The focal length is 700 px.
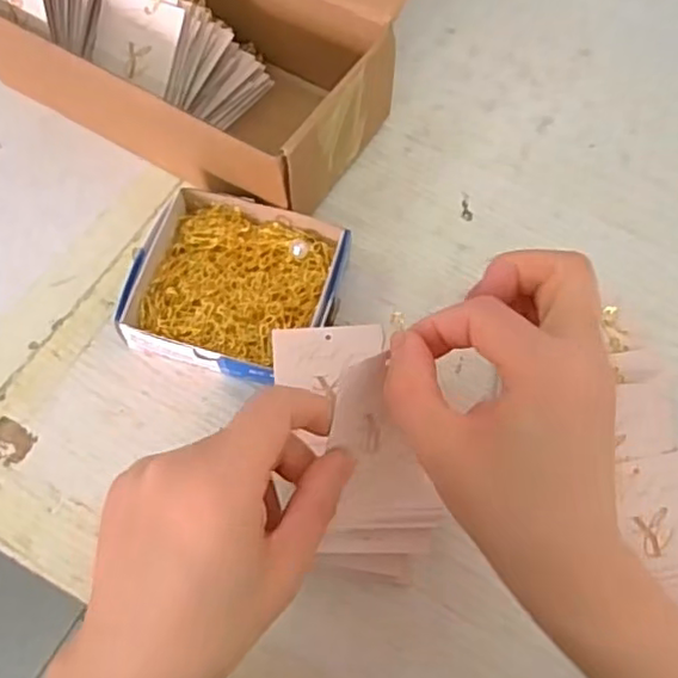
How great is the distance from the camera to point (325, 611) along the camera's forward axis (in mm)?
351

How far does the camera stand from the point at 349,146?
44.4cm

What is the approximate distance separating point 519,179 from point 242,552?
1.084ft

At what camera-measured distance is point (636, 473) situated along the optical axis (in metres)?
0.36

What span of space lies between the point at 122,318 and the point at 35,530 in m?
0.12

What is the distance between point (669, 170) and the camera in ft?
1.56

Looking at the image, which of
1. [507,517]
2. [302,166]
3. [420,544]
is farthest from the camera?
[302,166]

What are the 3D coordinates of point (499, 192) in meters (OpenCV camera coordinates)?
(0.106, -0.096, 0.464)

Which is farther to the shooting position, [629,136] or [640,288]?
[629,136]

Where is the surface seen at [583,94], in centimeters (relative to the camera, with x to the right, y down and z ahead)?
(17.4, -17.4, 50.4)

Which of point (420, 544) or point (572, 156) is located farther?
point (572, 156)

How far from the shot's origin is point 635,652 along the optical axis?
9.41 inches

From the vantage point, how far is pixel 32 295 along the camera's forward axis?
0.43 metres

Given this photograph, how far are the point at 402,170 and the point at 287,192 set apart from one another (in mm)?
103

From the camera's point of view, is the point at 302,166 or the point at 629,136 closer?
the point at 302,166

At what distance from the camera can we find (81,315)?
0.42 meters

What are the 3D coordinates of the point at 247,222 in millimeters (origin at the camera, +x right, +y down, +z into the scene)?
(-56, -71, 433)

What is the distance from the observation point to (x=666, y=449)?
369 mm

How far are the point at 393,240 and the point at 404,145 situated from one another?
0.255ft

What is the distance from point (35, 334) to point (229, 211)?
136mm

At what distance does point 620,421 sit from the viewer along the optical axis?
36.7cm

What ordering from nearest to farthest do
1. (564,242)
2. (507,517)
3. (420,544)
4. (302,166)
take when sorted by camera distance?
(507,517), (420,544), (302,166), (564,242)

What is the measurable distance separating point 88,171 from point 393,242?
8.24 inches
